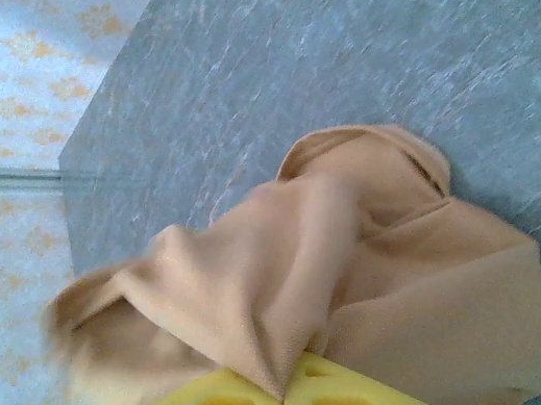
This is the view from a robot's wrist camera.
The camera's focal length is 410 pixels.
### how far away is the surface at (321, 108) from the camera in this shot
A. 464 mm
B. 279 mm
B

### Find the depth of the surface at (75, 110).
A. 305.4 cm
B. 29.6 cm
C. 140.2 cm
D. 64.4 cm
D

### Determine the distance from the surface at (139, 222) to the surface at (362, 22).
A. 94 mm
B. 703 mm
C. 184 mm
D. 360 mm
D

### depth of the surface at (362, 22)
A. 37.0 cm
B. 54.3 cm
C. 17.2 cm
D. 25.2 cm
D

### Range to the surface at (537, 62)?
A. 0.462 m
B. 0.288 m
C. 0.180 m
C

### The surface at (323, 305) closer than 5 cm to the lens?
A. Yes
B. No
B

